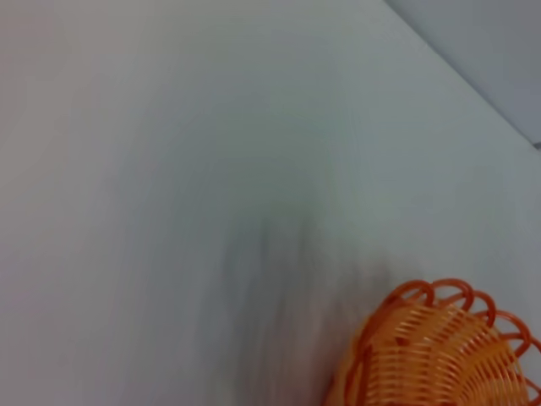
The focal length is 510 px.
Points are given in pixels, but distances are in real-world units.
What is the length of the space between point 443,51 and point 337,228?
0.23 metres

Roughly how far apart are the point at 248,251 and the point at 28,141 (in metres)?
0.10

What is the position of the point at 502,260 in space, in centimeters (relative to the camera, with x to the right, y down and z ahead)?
(18.3, 4.3, 40.1)

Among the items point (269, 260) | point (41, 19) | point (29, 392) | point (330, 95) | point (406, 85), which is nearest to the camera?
point (29, 392)

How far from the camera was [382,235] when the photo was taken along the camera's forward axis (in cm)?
30.0

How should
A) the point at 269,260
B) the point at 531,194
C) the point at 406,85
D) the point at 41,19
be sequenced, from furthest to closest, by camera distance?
1. the point at 531,194
2. the point at 406,85
3. the point at 269,260
4. the point at 41,19

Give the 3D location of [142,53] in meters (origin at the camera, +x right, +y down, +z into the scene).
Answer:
(-0.052, -0.065, 0.221)

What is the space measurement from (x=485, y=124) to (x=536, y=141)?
112 mm

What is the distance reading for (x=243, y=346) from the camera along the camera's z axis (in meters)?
0.22

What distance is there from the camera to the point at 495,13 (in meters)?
0.39

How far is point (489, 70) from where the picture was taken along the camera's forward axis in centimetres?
44.1

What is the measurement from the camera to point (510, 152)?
0.48 m

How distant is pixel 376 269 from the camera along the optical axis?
28.8cm

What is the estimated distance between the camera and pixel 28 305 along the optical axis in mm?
168

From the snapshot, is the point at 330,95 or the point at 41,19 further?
the point at 330,95

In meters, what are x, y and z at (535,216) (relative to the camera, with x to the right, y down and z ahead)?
(0.248, 0.011, 0.477)

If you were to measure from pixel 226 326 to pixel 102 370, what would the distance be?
54 millimetres

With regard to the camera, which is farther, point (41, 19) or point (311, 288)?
point (311, 288)

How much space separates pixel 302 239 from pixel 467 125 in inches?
9.41

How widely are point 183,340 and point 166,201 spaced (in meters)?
0.06

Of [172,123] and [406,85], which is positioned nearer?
[172,123]

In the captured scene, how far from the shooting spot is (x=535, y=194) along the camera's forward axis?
49.3 cm

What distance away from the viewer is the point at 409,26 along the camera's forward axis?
401mm
